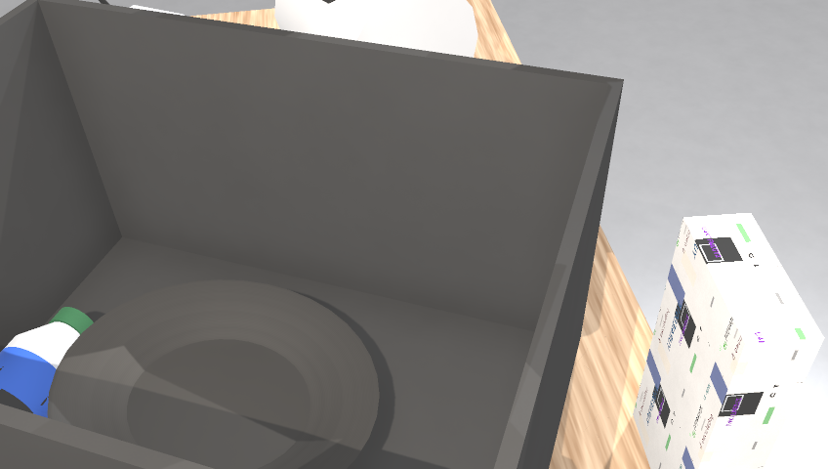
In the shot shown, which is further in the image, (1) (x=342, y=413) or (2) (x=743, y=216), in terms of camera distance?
(1) (x=342, y=413)

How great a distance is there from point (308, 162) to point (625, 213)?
1170 mm

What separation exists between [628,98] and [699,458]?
1.611 metres

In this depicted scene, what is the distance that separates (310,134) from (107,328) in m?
0.187

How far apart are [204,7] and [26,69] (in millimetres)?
1909

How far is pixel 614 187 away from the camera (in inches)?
66.60

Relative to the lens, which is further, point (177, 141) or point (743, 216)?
point (177, 141)

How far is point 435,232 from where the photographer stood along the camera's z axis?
1.880ft

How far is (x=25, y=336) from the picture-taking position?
0.548m

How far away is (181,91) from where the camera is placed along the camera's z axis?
0.565 metres

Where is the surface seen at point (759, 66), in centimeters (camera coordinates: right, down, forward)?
(86.2, -41.8, 203.2)

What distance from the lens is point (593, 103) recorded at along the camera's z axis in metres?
0.466

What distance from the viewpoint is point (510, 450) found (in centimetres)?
28.1

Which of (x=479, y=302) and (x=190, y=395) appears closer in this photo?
(x=190, y=395)

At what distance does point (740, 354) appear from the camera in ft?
1.230

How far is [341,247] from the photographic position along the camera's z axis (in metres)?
0.616

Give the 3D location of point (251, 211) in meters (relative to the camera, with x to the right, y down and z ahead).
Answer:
(-0.124, -0.018, 0.623)

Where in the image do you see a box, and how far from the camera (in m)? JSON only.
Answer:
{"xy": [724, 350], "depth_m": 0.393}
